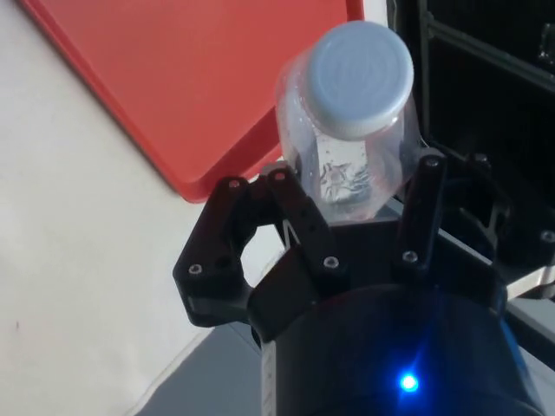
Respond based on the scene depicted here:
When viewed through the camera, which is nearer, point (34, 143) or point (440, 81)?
point (34, 143)

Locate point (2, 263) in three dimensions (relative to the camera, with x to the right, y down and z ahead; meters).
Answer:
(-0.208, 0.034, 0.399)

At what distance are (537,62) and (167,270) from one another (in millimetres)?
1560

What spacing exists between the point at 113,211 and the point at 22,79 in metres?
0.147

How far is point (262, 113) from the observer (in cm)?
52.5

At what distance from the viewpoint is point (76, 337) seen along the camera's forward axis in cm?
51.3

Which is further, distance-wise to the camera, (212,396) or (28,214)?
(212,396)

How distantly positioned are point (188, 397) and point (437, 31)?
1.685 meters

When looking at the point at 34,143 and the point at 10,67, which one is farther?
the point at 34,143

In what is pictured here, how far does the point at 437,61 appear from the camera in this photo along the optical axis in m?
2.091

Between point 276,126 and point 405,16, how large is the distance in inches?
68.72

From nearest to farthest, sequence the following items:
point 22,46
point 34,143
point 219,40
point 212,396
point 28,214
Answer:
point 22,46, point 34,143, point 28,214, point 219,40, point 212,396

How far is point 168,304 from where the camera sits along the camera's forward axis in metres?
0.597

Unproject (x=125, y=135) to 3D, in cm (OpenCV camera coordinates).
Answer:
(-12.1, -6.4, 41.6)

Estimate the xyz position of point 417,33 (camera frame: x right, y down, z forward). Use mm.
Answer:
(537, -716, 2066)

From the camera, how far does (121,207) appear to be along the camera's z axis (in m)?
0.457

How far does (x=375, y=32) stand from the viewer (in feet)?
0.533

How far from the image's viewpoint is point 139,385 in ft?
2.129

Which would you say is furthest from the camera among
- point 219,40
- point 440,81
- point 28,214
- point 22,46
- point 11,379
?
point 440,81

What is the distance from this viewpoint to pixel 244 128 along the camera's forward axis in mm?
518

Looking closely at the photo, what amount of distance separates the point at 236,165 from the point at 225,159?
0.012 metres

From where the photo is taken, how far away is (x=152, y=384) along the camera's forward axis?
0.671 m

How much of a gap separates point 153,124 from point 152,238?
0.129 metres
